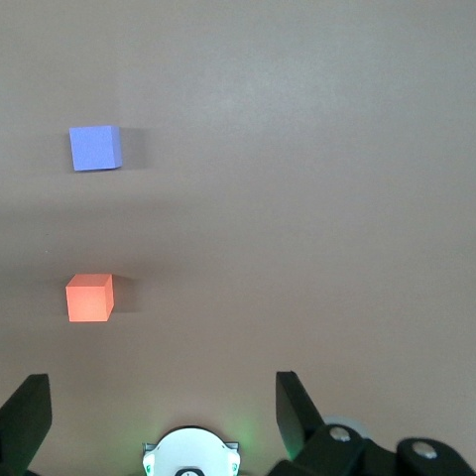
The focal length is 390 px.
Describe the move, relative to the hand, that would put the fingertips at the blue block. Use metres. 0.115m to the left, then 0.151m up, then 0.403m forward
